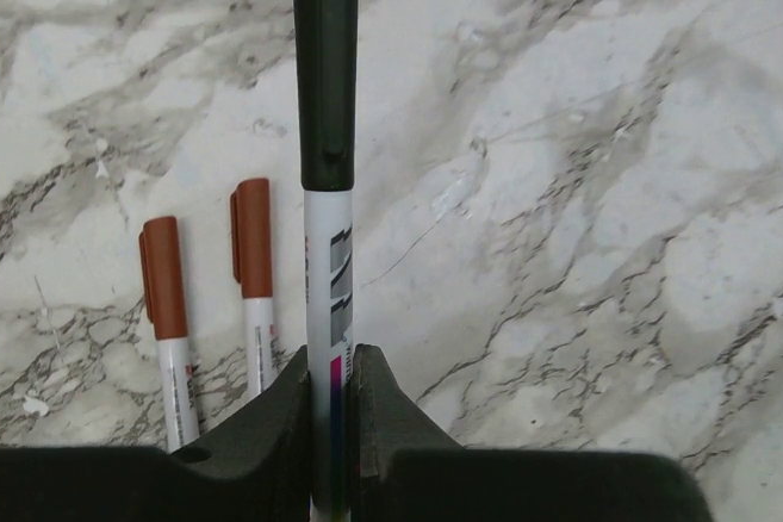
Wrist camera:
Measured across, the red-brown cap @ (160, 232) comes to 1.3 cm.
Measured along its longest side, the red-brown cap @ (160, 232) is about 4.1 cm.
